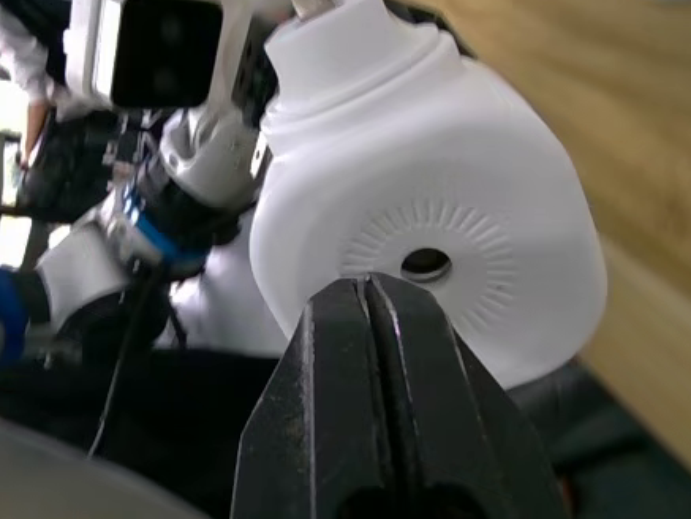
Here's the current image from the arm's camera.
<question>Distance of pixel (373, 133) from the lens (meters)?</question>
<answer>Somewhere near 0.106 m.</answer>
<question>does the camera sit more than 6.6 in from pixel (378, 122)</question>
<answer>no</answer>
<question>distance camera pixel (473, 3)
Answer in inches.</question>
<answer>That's 16.4 in.</answer>
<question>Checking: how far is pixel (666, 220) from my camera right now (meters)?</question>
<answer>About 0.295 m from the camera.</answer>
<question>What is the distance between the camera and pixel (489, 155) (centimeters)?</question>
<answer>About 10.5 cm from the camera.</answer>
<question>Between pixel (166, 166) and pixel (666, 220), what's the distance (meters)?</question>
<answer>0.244 m</answer>
